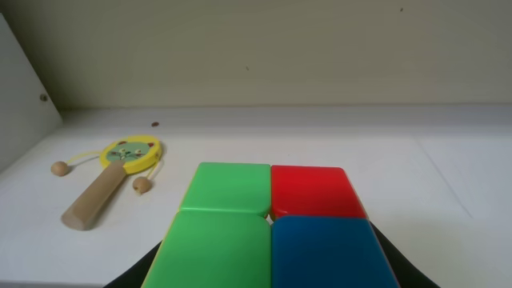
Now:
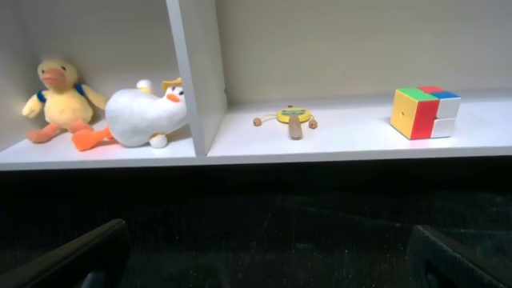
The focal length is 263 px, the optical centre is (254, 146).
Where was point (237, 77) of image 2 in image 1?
[69, 72]
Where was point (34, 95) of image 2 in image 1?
out of view
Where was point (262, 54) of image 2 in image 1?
[100, 37]
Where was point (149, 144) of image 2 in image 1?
out of view
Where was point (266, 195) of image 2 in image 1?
out of view
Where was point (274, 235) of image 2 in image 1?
out of view
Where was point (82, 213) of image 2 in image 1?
out of view
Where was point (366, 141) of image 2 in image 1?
hidden
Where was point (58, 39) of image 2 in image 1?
out of view
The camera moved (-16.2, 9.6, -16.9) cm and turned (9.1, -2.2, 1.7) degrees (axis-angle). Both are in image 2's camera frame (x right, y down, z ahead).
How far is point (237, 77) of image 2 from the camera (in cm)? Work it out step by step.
Same point in image 1: (69, 72)
Lens distortion: small
Without the rotation = (69, 72) rotated by (-9.1, 2.2, -1.7) degrees = (87, 122)
Shift in x = 87 - 237 = -150 px
Pixels from centre = 87 - 254 = -167 px
Depth = (focal length · move right - pixels from centre · move ahead) / shift = (263 · (-16.2) - (-167) · (-16.9)) / (-150) = (-4260.6 - 2822.3) / (-150) = -7082.9 / (-150) = 47.2 cm
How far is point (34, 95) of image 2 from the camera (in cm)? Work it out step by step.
Same point in image 1: out of view, so can't triangulate
Depth by eye ≈ 41.9 cm
